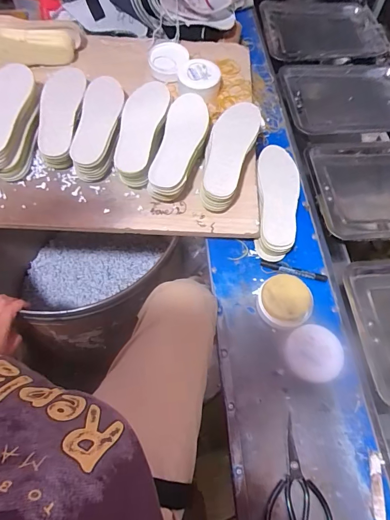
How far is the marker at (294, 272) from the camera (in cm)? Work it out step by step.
Edge pixels: (260, 262), (327, 279)
Real span parallel to the image plane ≈ 14.2 cm
Span in the image = sqrt((327 - 260)^2 + (279 - 262)^2) = 69 px
Focal length ≈ 340 px
Depth = focal length * real span / span in the image = 340 * 14.2 / 69 = 70.0 cm
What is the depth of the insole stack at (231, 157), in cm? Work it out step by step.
Edge pixels: (248, 102), (208, 210)
Real span parallel to the image plane ≈ 24.4 cm
Span in the image = sqrt((248 - 208)^2 + (210 - 102)^2) = 115 px
Depth = focal length * real span / span in the image = 340 * 24.4 / 115 = 72.1 cm
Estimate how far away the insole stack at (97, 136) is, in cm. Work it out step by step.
Edge pixels: (107, 76), (85, 182)
Real span parallel to the image plane ≈ 23.3 cm
Span in the image = sqrt((107 - 85)^2 + (182 - 76)^2) = 108 px
Depth = focal length * real span / span in the image = 340 * 23.3 / 108 = 73.4 cm
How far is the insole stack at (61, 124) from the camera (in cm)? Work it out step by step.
Edge pixels: (69, 66), (49, 167)
Real span parallel to the image plane ≈ 22.6 cm
Span in the image = sqrt((69 - 49)^2 + (167 - 66)^2) = 103 px
Depth = focal length * real span / span in the image = 340 * 22.6 / 103 = 74.6 cm
